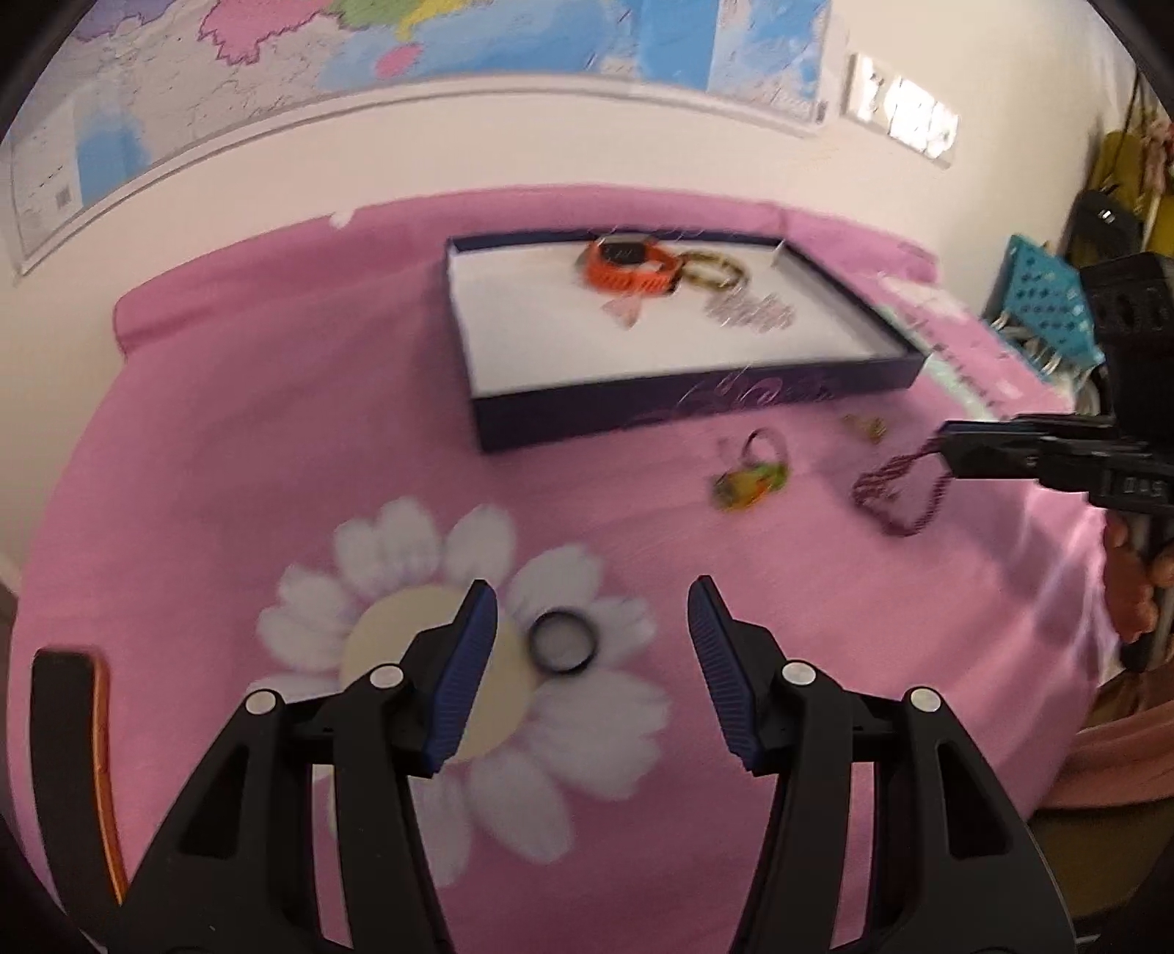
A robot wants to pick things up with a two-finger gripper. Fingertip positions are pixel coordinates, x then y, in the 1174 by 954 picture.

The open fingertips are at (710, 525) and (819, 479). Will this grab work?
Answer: No

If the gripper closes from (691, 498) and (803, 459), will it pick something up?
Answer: Yes

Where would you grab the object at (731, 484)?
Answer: [[707, 492], [799, 472]]

